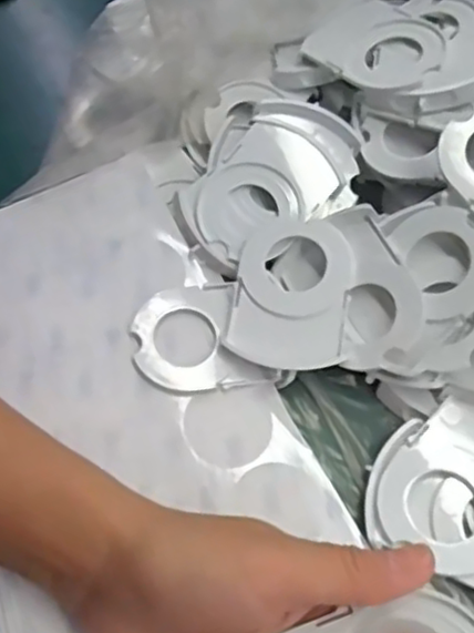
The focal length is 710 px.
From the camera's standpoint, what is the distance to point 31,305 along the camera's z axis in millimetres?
344

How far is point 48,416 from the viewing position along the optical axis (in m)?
0.32

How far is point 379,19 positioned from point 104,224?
0.19m

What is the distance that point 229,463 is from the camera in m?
0.33

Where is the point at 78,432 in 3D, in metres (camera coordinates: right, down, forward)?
(-0.072, 0.052, 0.320)

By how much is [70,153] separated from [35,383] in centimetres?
13.6

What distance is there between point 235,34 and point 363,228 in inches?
5.65

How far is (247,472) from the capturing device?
0.32m

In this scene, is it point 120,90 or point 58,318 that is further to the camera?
point 120,90

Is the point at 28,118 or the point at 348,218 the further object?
the point at 28,118

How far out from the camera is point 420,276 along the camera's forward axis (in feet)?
1.12

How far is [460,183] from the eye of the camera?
0.34m

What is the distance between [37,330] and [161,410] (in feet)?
0.24

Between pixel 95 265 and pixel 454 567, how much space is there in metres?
0.21

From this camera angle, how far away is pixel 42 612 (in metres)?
0.29

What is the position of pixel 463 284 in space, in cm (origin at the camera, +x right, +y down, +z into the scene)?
(10.0, -1.5, 32.6)

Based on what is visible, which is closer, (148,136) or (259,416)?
(259,416)

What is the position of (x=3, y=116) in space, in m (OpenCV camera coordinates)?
(-0.136, -0.116, 0.399)

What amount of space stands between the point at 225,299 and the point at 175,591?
5.89 inches

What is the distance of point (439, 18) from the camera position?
39.3cm

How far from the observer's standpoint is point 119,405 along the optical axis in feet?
1.08
